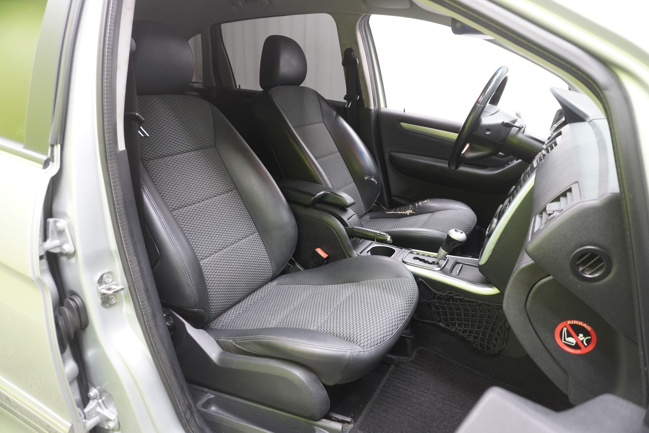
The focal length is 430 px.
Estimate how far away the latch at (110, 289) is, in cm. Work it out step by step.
Edge pixels: (108, 271), (108, 307)
True size ≈ 6.7 cm
Size in pixels = 307 - 271 = 36 px
Depth = focal length * true size / size in pixels = 430 * 6.7 / 36 = 80.0 cm
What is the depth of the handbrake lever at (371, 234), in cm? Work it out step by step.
Edge pixels: (345, 230), (391, 239)
True size ≈ 15.6 cm
Size in pixels = sqrt((391 - 345)^2 + (239 - 230)^2) = 47 px
Depth = focal length * true size / size in pixels = 430 * 15.6 / 47 = 142.7 cm
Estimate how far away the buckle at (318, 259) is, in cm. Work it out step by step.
Edge pixels: (320, 248), (310, 268)
True size ≈ 7.7 cm
Size in pixels = sqrt((320 - 310)^2 + (268 - 248)^2) = 22 px
Depth = focal length * true size / size in pixels = 430 * 7.7 / 22 = 150.5 cm
